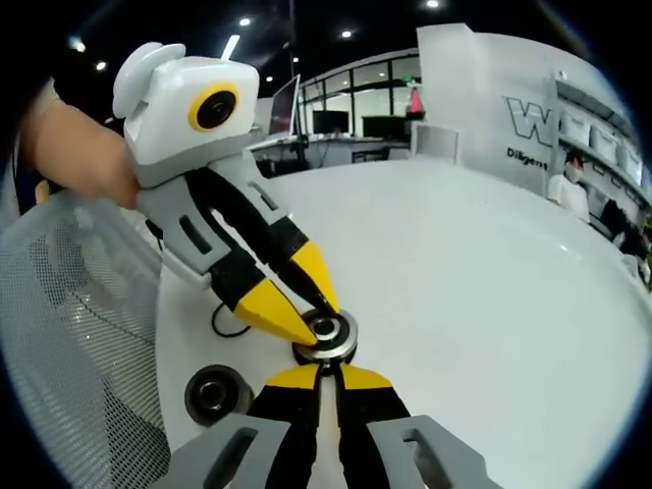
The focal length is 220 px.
<question>Give the depth of the surface at (207, 369) relative to the camera. (in inches) Return JSON.</question>
<answer>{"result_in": 3.9}</answer>
<question>Give the depth of the surface at (452, 241) relative to the camera. (in inches) Return JSON.</question>
<answer>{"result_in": 9.8}</answer>
<question>Give the depth of the surface at (473, 400) relative to the camera. (in inches) Return JSON.</question>
<answer>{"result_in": 3.5}</answer>
<question>Give the depth of the surface at (201, 377) relative to the camera. (in inches) Return JSON.</question>
<answer>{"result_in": 3.7}</answer>
<question>Give the depth of the surface at (209, 105) relative to the camera. (in inches) Return JSON.</question>
<answer>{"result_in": 2.4}</answer>
